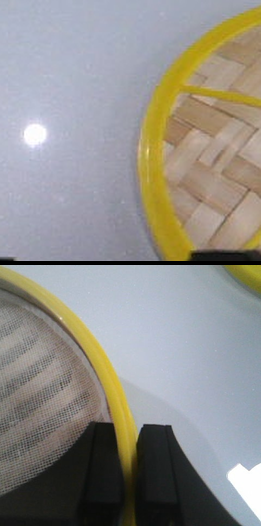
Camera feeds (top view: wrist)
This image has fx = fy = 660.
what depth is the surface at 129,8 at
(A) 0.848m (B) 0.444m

B

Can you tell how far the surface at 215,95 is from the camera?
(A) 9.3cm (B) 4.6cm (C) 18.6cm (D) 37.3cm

D

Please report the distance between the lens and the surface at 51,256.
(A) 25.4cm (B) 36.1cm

B

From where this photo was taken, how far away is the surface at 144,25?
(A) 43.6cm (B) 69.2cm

A

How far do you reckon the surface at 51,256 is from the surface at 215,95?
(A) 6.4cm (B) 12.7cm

B

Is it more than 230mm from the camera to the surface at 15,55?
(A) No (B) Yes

B

